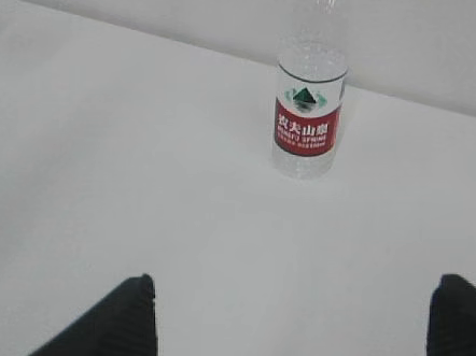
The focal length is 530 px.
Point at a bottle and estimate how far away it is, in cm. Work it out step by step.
Position in the image: (312, 68)
Endpoints: (278, 59), (345, 63)
Apparent size = √((345 − 278)² + (63 − 59)²) = 67 px
Real size ≈ 5.8 cm
Depth = focal length × real size / apparent size = 530 × 5.8 / 67 = 45.9 cm
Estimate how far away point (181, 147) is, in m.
0.548
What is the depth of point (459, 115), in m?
0.623
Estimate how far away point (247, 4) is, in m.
0.643
